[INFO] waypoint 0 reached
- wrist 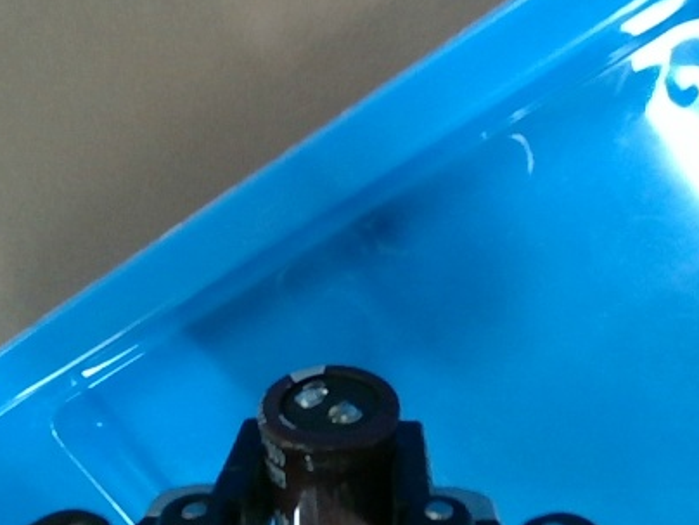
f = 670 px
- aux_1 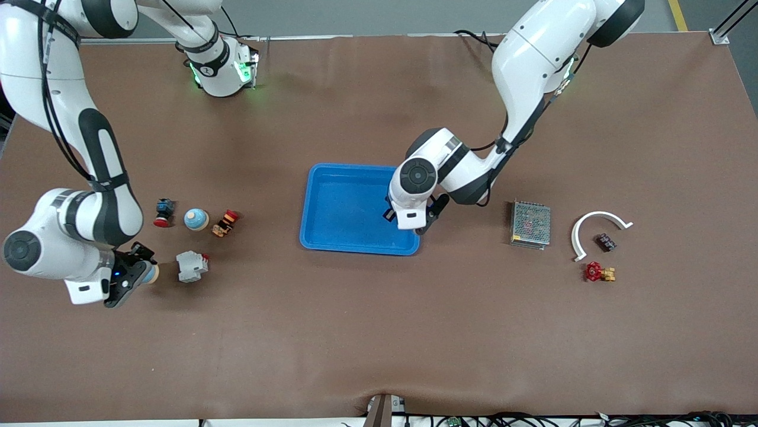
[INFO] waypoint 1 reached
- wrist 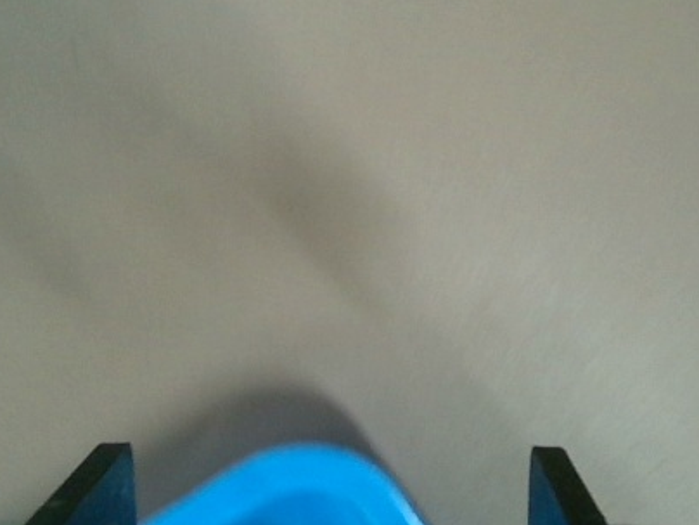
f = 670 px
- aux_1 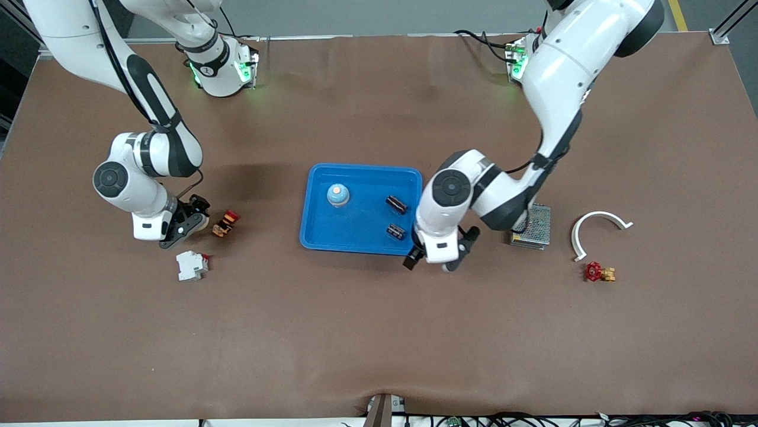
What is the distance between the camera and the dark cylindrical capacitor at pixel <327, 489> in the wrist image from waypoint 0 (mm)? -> 136 mm.
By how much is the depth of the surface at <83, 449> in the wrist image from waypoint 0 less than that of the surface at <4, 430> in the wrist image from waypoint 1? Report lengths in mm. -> 33 mm.
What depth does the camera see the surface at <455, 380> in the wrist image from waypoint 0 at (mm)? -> 172 mm.
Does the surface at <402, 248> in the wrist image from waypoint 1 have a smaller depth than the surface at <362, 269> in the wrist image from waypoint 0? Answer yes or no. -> No.
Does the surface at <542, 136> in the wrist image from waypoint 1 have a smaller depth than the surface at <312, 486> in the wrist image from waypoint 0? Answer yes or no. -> No.
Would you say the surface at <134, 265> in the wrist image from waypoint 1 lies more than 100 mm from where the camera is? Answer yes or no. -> Yes.
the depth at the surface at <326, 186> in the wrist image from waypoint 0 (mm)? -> 129 mm.
